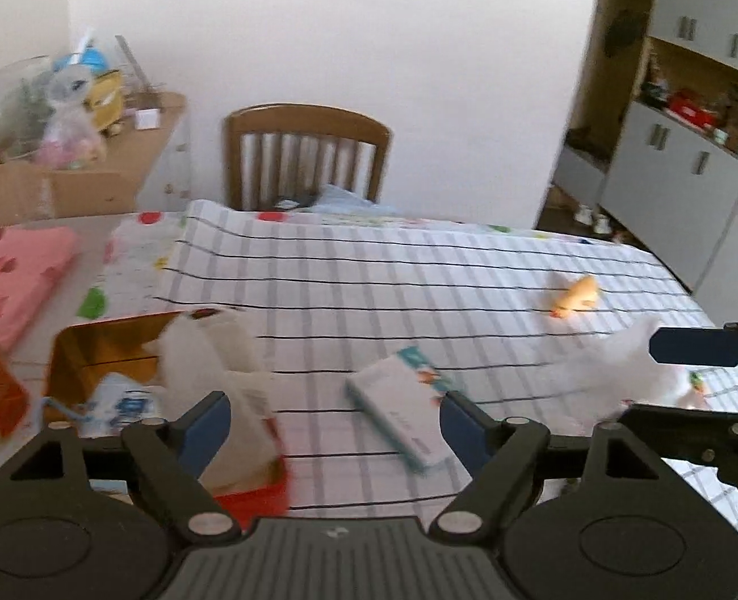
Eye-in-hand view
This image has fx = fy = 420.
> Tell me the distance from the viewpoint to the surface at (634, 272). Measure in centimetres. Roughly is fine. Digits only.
69
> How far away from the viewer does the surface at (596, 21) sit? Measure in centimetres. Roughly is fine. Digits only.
232
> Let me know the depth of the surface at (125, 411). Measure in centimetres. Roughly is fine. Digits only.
28
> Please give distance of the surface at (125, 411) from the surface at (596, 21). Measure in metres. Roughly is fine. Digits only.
3.51
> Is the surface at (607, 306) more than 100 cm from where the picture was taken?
nope
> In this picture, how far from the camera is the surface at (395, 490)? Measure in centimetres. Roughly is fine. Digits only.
32
